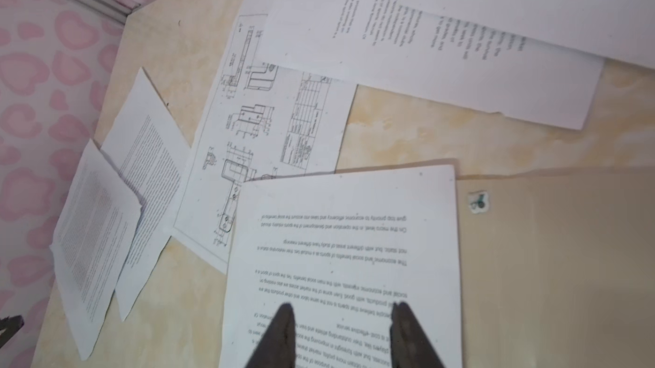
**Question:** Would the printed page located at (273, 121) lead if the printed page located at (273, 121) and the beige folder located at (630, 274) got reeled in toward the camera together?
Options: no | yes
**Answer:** no

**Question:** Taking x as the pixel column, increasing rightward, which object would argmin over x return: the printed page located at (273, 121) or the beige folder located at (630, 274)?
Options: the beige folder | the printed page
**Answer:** the printed page

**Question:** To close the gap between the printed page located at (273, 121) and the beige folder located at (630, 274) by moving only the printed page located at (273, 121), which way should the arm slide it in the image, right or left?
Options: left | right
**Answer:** right

